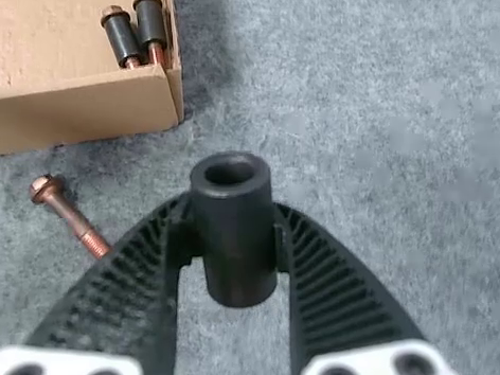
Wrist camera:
[request] What's the z-distance of the dark sleeve at column 232, row 256 from the camera? (Unit: inches) A rough figure will do. Write numbers in words.
[reply] Five inches
